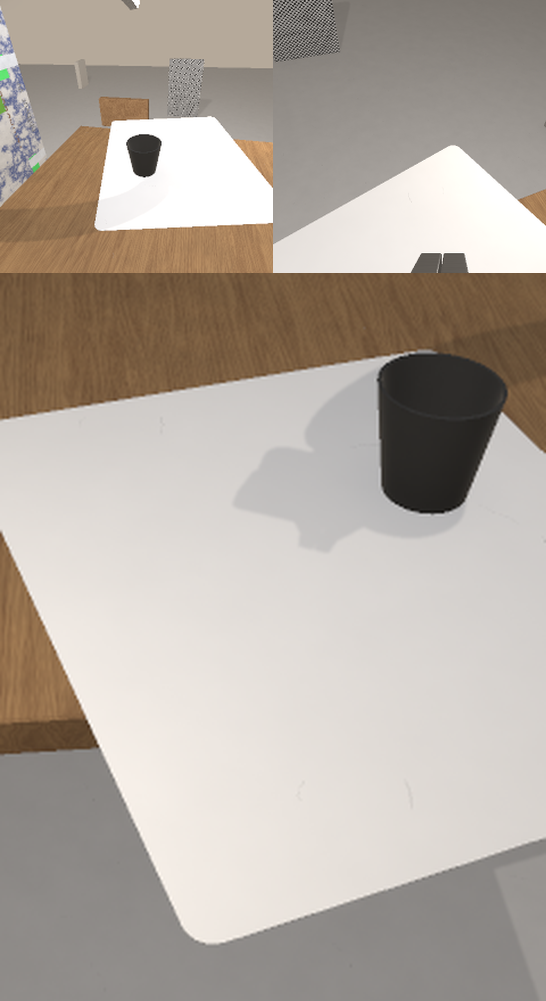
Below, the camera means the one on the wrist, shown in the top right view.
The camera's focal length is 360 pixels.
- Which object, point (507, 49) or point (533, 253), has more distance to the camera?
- Point (507, 49).
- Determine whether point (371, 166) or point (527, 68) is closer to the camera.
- Point (371, 166).
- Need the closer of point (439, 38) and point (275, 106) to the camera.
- Point (275, 106).
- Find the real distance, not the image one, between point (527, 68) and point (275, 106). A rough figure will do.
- 1.4 metres.
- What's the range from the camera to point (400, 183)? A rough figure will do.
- 0.7 metres.
